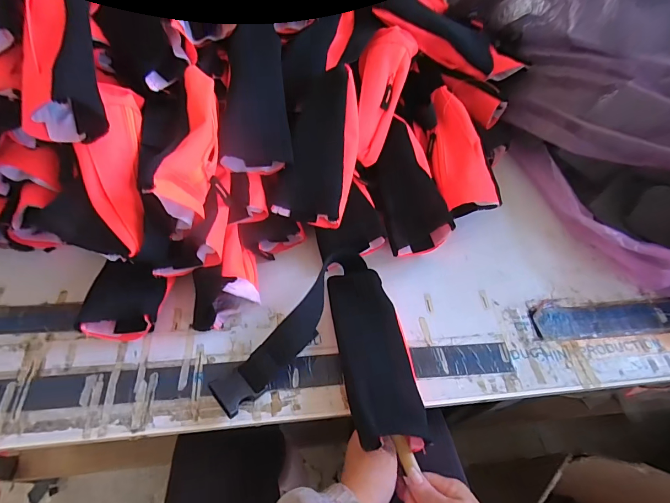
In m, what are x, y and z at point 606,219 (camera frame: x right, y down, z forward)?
(0.407, -0.048, 0.556)

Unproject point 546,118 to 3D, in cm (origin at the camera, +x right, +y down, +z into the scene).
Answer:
(35.5, -22.3, 62.1)

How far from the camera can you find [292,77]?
0.565m

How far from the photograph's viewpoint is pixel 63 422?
0.418 metres

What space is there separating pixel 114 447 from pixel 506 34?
1.185 meters

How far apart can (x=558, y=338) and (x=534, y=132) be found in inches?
13.67

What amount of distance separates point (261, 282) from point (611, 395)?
1040 millimetres

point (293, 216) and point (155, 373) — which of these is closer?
point (155, 373)

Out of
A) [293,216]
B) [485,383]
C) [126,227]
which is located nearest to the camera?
[126,227]

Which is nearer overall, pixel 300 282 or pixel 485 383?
pixel 485 383

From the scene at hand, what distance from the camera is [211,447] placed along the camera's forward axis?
53.3 cm

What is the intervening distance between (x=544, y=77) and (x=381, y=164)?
1.100 ft

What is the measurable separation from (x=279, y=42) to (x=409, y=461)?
1.839 ft

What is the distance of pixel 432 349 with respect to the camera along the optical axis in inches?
19.11

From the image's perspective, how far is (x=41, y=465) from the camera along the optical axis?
33.60 inches

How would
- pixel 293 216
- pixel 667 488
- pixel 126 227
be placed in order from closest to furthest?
pixel 126 227 < pixel 293 216 < pixel 667 488

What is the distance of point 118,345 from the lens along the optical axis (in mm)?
467

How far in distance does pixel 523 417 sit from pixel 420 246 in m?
0.806

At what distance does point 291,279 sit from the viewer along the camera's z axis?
0.529m

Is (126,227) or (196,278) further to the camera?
(196,278)

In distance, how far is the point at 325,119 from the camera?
52.8 cm

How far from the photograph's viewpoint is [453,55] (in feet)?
2.046

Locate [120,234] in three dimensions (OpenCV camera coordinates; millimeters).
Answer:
(-241, -20, 416)
